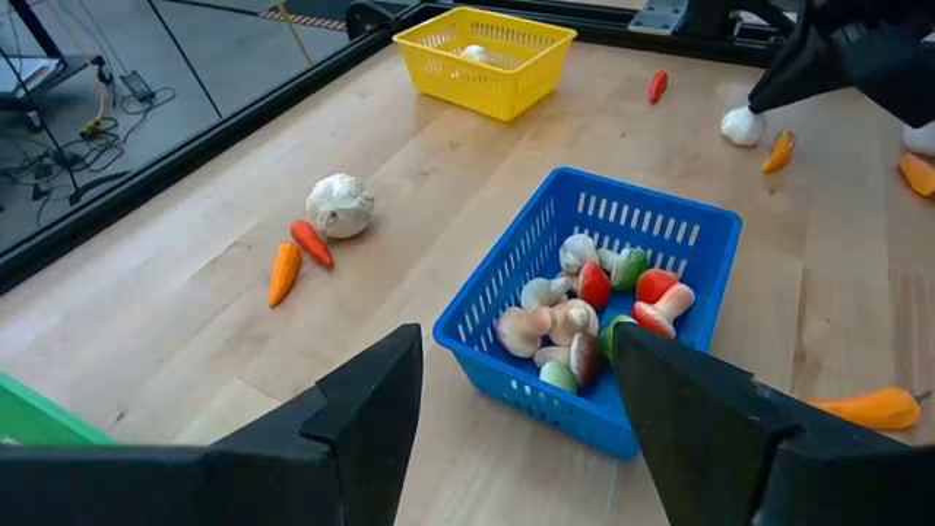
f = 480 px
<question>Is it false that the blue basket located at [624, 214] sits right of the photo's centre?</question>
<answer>No</answer>
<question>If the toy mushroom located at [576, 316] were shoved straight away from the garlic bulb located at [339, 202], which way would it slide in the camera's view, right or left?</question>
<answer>Right</answer>
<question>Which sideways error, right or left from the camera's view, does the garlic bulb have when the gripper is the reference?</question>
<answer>Left</answer>
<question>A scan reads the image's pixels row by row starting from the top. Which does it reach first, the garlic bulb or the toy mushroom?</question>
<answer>The garlic bulb</answer>
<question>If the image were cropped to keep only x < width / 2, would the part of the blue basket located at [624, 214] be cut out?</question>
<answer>Yes</answer>
